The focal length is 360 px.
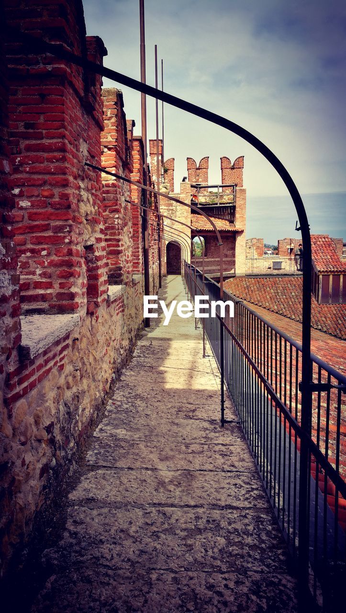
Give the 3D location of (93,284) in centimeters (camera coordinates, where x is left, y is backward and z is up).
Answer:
(76, -343, 21)

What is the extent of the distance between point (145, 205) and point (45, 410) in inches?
293

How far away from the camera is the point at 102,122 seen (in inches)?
148

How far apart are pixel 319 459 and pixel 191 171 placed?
2633 cm

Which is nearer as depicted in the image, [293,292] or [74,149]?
[74,149]

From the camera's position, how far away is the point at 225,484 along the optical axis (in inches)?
98.0

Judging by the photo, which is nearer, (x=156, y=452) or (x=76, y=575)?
(x=76, y=575)

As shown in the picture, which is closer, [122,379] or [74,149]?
[74,149]

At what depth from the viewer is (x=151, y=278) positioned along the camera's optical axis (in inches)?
459

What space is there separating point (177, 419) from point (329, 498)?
1425mm

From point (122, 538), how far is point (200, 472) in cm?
79

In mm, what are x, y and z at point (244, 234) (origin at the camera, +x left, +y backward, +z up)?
(-5177, -26047, 5194)

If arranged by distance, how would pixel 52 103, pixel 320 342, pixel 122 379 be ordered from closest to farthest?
pixel 52 103, pixel 122 379, pixel 320 342

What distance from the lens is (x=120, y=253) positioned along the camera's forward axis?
510 cm

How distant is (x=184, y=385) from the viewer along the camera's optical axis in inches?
175

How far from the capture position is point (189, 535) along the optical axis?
204 cm

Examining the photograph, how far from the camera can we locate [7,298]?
5.49 feet

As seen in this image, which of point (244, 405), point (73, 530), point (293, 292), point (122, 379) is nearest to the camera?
point (73, 530)

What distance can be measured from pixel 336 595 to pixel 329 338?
39.6 ft

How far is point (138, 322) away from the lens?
6934 millimetres

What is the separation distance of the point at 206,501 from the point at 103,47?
14.2ft

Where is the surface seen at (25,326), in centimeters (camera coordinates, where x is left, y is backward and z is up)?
(96, -234, -13)

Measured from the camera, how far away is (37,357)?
2.01m
